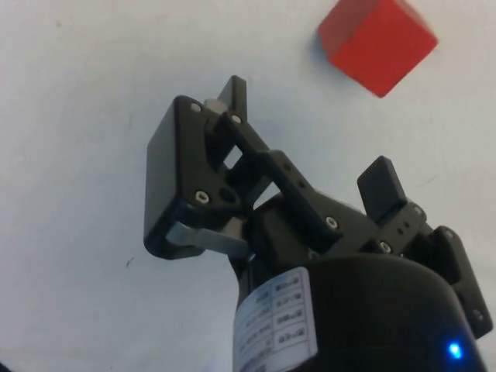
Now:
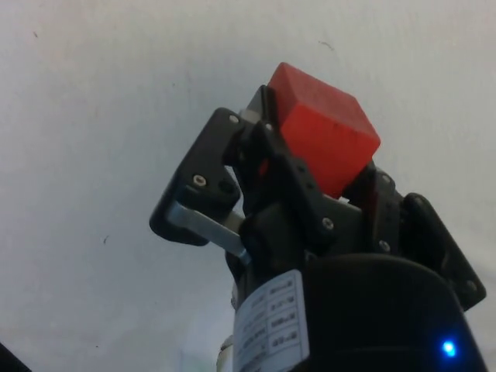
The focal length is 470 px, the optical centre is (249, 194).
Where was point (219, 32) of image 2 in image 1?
[297, 29]
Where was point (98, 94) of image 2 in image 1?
[135, 99]
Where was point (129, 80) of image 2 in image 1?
[176, 85]
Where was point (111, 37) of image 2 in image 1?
[157, 30]
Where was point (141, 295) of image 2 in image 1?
[166, 317]
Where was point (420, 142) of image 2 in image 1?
out of view
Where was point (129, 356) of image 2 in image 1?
out of view
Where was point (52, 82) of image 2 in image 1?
[77, 84]
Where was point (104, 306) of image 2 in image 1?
[123, 327]
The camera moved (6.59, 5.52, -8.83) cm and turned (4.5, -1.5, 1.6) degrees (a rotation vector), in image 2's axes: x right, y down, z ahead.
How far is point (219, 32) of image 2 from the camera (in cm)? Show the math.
Same point in image 1: (297, 29)
Lens distortion: small
With the camera's turn undone = (297, 29) rotated by (-4.5, 1.5, -1.6) degrees = (304, 68)
Shift in x = 304 − 219 = 85 px
Pixels from centre = 304 − 249 = 55 px
Depth = (focal length × move right − pixels from centre × move ahead) ÷ shift = (470 × 6.59 − 55 × (-8.83)) ÷ 85 = (3097.3 − (-485.65)) ÷ 85 = 3582.95 ÷ 85 = 42.2 cm
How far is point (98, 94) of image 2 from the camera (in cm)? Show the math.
Same point in image 1: (135, 99)
Lens distortion: small
With the camera's turn undone = (135, 99) rotated by (-4.5, 1.5, -1.6) degrees = (147, 140)
Shift in x = 147 − 98 = 49 px
Pixels from centre = 147 − 249 = -102 px
Depth = (focal length × move right − pixels from centre × move ahead) ÷ shift = (470 × 6.59 − (-102) × (-8.83)) ÷ 49 = (3097.3 − 900.66) ÷ 49 = 2196.64 ÷ 49 = 44.8 cm
